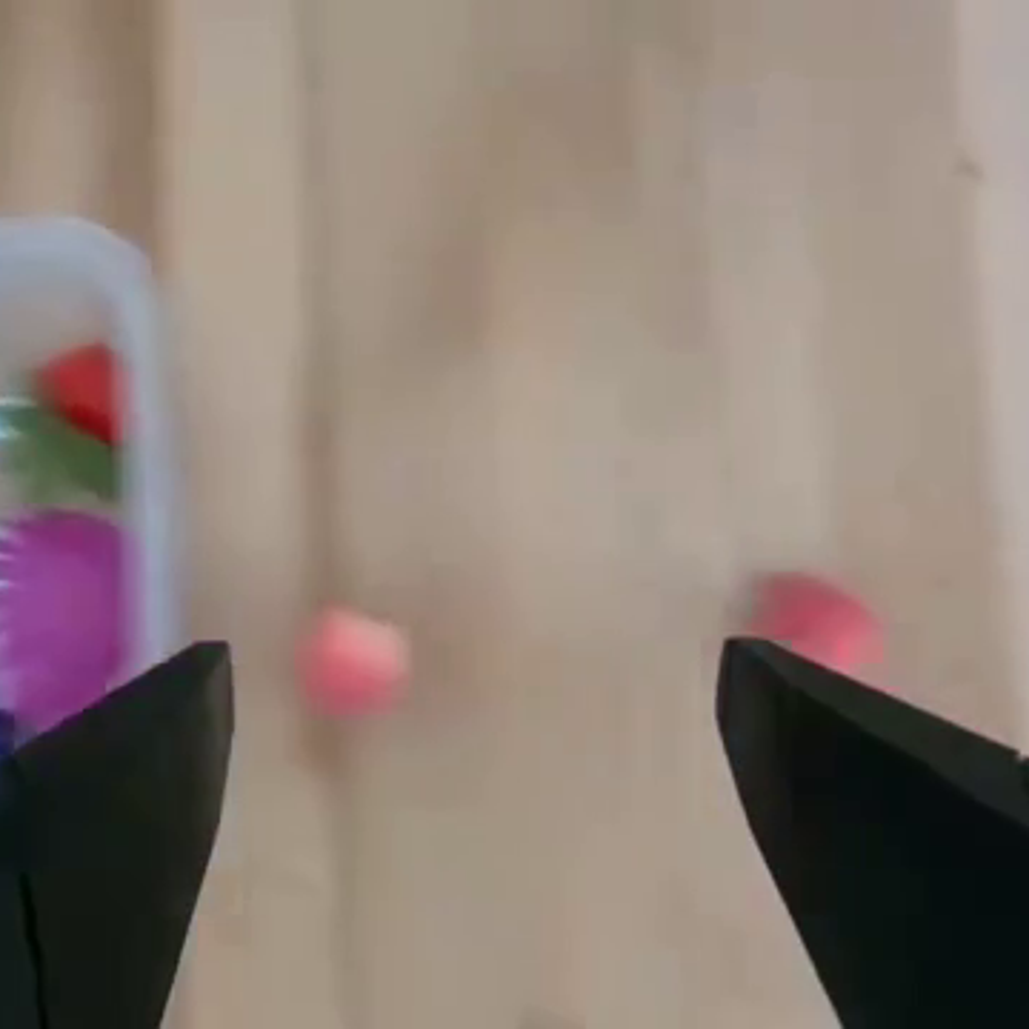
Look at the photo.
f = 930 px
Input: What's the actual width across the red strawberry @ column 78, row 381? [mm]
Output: 22
